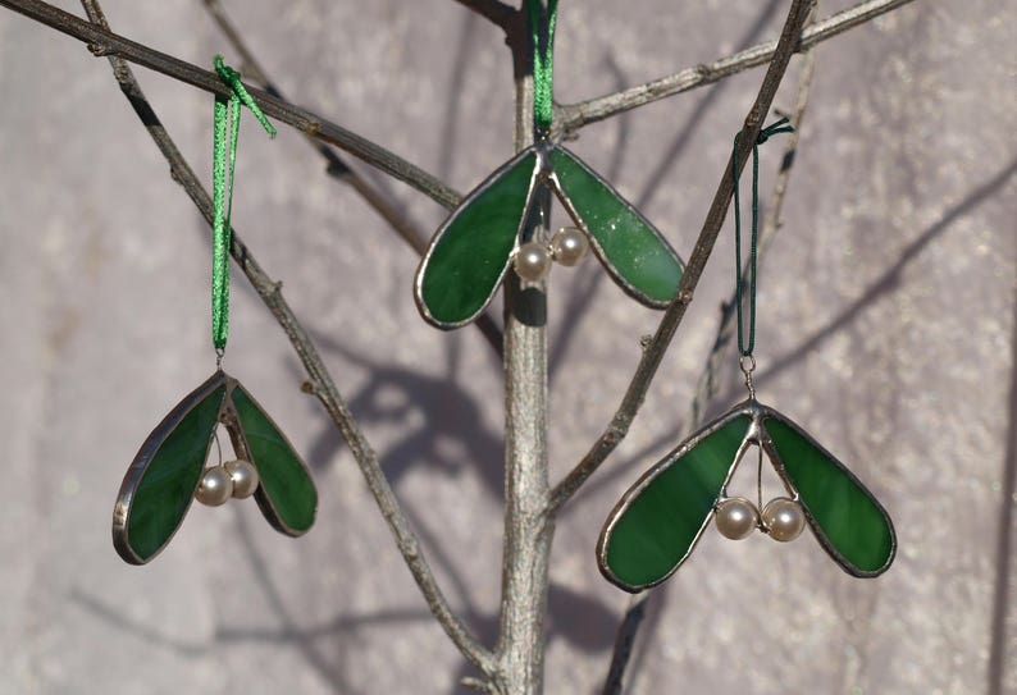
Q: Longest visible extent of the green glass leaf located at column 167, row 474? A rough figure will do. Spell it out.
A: four centimetres
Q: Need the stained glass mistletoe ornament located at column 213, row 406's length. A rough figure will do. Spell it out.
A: eleven centimetres
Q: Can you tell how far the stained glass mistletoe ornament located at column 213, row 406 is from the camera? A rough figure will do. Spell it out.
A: forty centimetres
